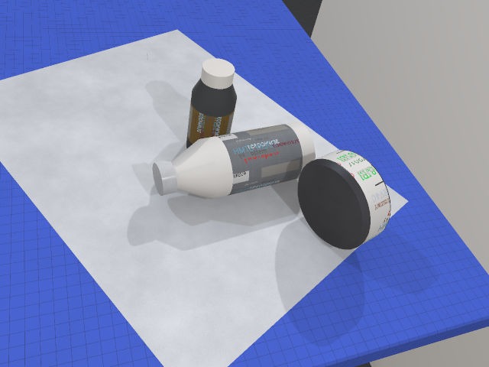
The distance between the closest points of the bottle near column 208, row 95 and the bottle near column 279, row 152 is 0.006 metres.
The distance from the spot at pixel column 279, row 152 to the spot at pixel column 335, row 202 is 0.073 metres.
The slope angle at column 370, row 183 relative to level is 24°.
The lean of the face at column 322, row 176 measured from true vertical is 0°.
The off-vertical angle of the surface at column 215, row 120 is 0°.
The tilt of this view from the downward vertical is 44°.
